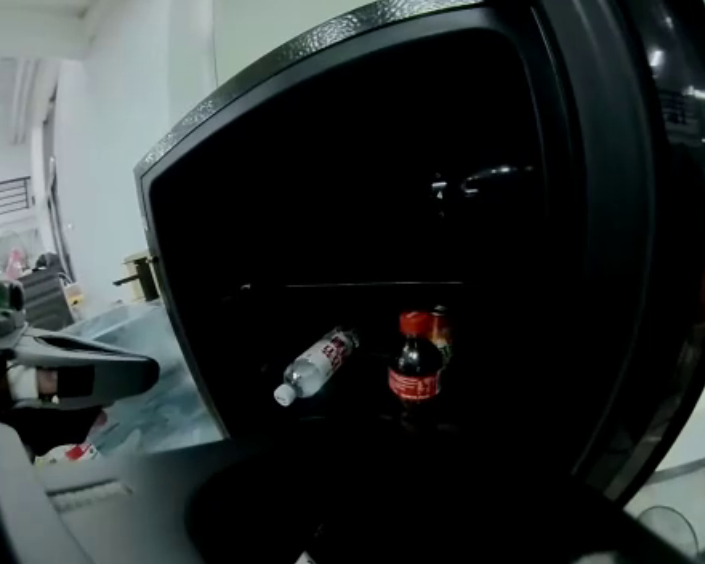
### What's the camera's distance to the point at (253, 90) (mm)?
125 mm

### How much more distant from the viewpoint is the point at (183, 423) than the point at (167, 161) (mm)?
467 mm

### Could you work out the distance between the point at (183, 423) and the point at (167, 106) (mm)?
1128 mm

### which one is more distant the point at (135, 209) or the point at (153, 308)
the point at (135, 209)

